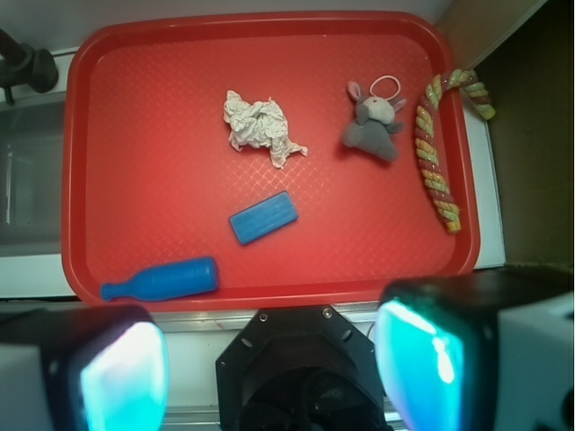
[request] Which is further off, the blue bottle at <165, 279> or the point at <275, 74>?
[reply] point at <275, 74>
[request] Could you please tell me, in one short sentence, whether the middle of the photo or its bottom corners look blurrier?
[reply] The bottom corners look blurrier, while the middle is fairly clear.
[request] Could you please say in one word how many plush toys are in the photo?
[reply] One.
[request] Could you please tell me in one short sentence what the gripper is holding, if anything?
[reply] The gripper doesn't appear to be holding anything.
